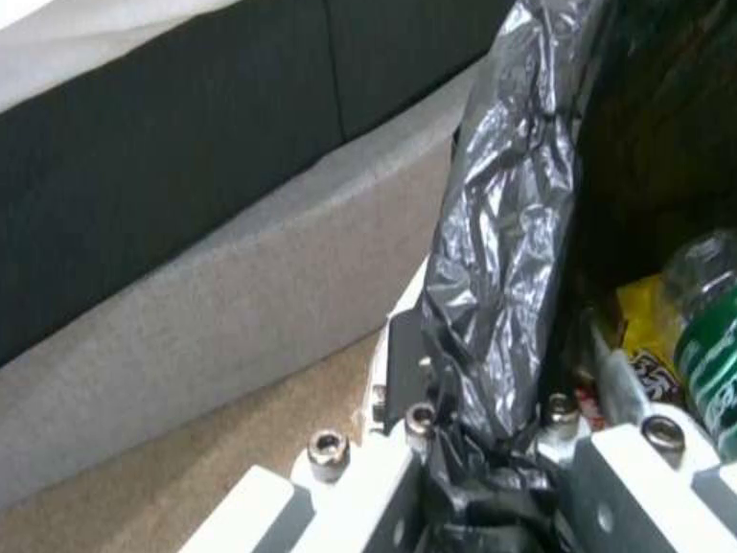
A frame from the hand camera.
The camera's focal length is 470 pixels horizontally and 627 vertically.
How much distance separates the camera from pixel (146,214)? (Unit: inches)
Approx. 13.3 in.

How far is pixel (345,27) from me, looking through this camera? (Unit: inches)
Approx. 14.6 in.

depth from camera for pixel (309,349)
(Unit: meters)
Approx. 0.515 m.

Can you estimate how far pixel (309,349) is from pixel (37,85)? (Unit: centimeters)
Approx. 31.2 cm.

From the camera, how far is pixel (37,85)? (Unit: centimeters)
Approx. 25.2 cm.

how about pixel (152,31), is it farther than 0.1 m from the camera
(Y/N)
Y.

